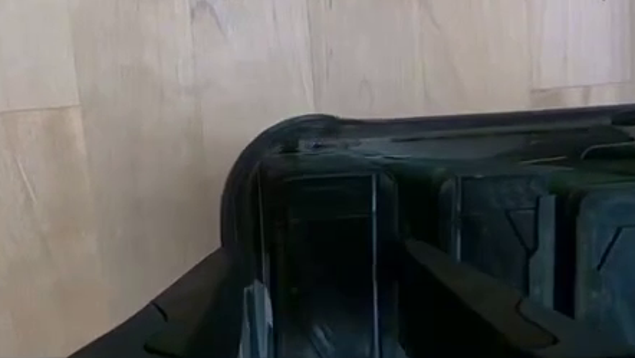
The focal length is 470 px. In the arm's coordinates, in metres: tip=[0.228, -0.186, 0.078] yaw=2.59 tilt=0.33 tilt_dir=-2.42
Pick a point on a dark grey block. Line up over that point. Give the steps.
Dark grey block: pixel (321, 272)
Spot straight below the gripper: (315, 258)
Gap right in the image ≈ 0.000 m
Gap up in the image ≈ -0.002 m
Image right, in the arm's axes = (cos(yaw), sin(yaw)) = (cos(2.59), sin(2.59)) = (-0.852, 0.524)
Image up, in the arm's axes = (-sin(yaw), cos(yaw)) = (-0.524, -0.852)
Move = gap right × image right + gap up × image up = 0.000 × (-0.852, 0.524) + (-0.002) × (-0.524, -0.852) = (0.001, 0.002) m
Target = tip + move = (0.228, -0.186) + (0.001, 0.002) = (0.229, -0.184) m
Length of the move = √(0.001² + 0.002²) = 0.002 m
Lined up before moving (within 0.02 m)? 0.002 < 0.02, so yes
